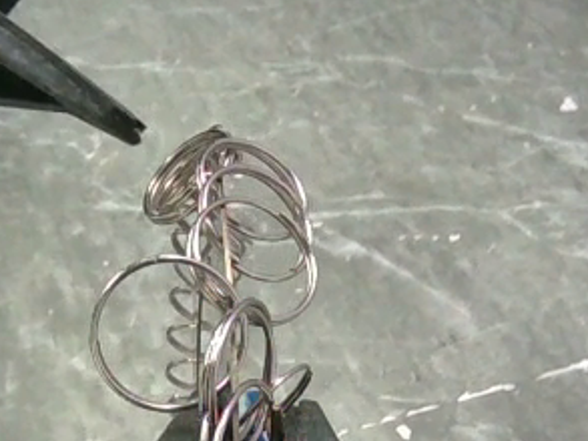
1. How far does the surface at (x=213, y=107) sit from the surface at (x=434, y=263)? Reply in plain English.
The straight-line distance between the surface at (x=434, y=263) and the surface at (x=213, y=107) is 199 millimetres.
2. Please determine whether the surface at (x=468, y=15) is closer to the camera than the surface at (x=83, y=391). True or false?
false
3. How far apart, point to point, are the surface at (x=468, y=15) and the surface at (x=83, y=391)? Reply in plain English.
The actual distance between the surface at (x=468, y=15) and the surface at (x=83, y=391) is close to 386 millimetres.
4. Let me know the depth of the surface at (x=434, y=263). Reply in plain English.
The scene depth at the surface at (x=434, y=263) is 460 millimetres.
